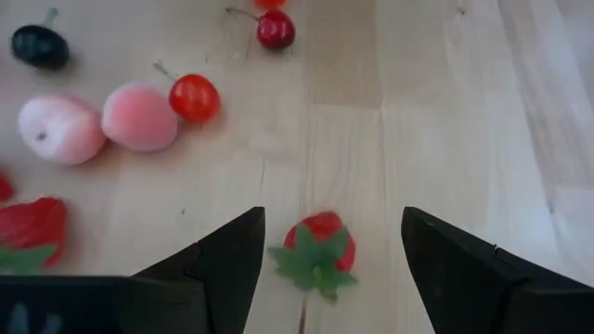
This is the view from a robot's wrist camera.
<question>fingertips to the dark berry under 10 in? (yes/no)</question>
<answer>Yes.</answer>
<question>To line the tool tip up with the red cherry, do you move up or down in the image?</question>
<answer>Up.</answer>
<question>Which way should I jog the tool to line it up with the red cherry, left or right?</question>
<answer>Left.</answer>
